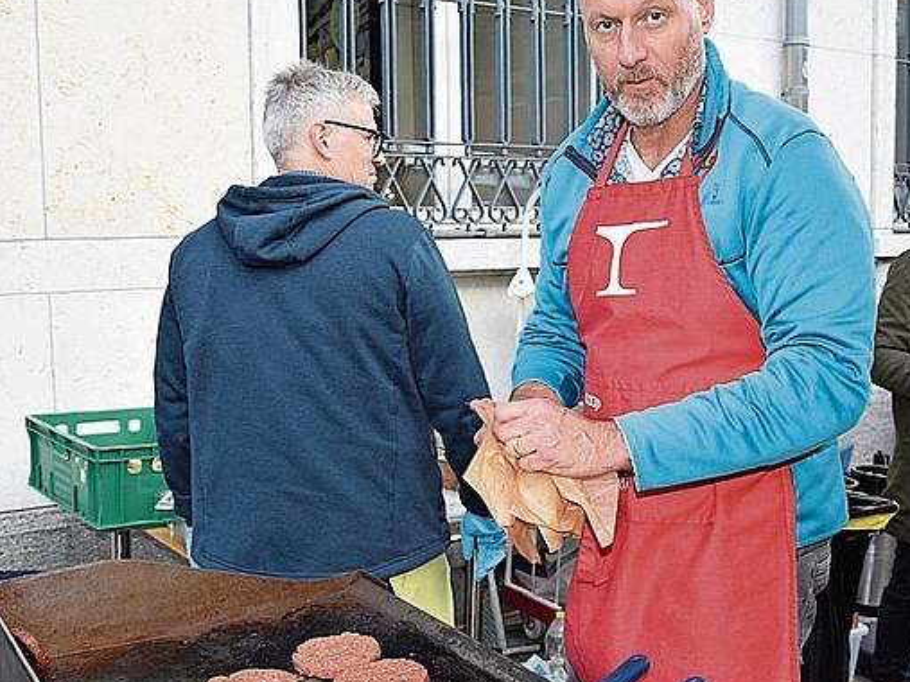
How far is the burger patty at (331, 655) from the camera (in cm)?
220.7
